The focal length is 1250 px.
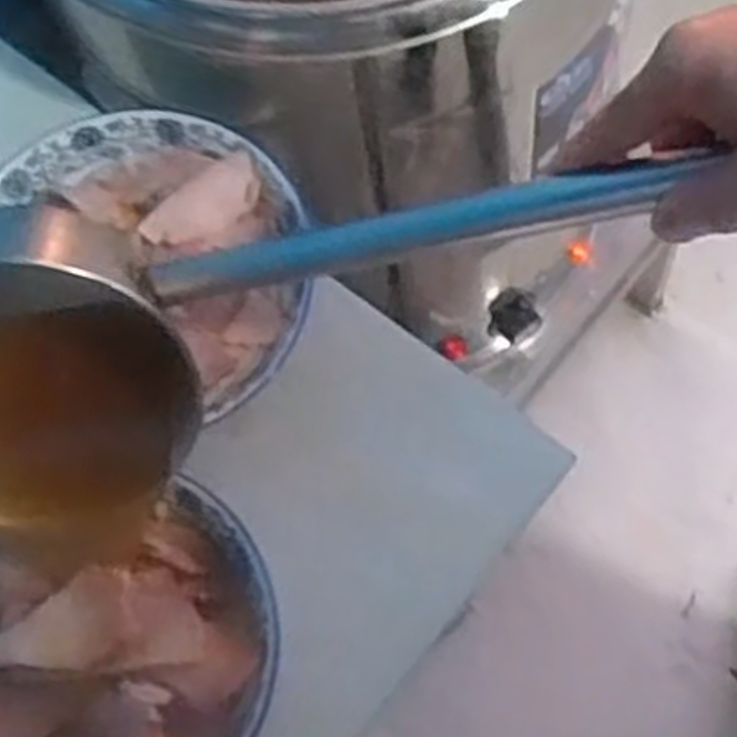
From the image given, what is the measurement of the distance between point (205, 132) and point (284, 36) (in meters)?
0.083

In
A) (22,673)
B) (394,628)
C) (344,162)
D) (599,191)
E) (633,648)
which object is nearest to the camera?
(599,191)

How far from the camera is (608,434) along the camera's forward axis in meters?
1.503

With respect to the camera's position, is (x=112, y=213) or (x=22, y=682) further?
(x=112, y=213)

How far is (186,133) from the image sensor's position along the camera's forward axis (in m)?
0.763

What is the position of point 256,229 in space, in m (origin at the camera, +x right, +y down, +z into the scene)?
(-0.065, -0.081, 0.737)

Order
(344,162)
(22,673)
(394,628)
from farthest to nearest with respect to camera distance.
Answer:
(344,162), (394,628), (22,673)

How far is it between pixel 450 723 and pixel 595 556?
26.6 cm

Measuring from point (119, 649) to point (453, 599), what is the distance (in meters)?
0.194

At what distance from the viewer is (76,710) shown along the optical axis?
651mm

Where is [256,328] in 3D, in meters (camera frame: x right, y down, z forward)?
(-0.064, -0.023, 0.724)

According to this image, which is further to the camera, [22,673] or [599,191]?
[22,673]

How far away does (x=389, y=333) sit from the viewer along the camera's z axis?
773mm

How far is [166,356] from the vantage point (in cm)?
64.5

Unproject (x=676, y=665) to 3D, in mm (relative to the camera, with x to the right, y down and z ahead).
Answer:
(374, 361, 1485)

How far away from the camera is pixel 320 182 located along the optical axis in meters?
0.916

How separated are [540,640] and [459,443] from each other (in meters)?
0.804

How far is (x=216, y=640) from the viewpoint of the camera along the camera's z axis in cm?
65.1

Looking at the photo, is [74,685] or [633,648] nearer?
[74,685]

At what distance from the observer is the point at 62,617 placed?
0.652m

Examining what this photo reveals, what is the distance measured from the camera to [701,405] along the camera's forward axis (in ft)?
4.916

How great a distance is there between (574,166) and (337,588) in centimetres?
34.7

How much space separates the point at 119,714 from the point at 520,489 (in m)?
0.259
